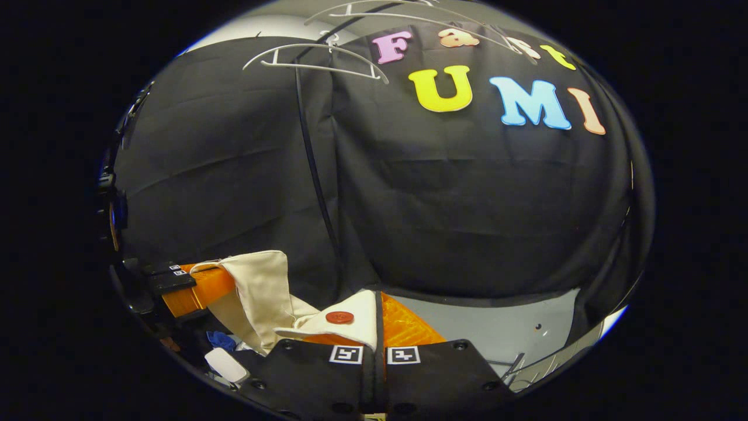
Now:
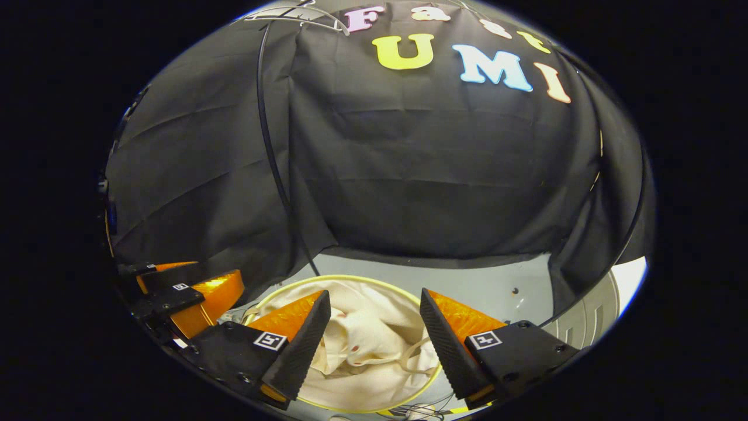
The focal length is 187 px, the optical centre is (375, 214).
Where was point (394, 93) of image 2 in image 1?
[437, 143]
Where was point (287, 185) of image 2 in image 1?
[336, 227]
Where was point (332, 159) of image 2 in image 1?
[380, 206]
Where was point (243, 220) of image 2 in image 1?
[295, 258]
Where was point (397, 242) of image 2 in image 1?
[437, 283]
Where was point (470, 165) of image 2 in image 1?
[509, 215]
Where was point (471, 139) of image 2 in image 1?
[511, 189]
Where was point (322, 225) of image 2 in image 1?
[368, 263]
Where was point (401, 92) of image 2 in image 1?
[443, 141]
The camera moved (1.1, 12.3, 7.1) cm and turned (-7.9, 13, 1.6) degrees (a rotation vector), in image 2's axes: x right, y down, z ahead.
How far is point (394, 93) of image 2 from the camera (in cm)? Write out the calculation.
Same point in image 1: (437, 143)
Lens distortion: too large to triangulate
Depth by eye ≈ 62.4 cm
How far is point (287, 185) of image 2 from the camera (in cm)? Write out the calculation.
Same point in image 1: (336, 227)
Lens distortion: too large to triangulate
Depth by eye ≈ 86.6 cm
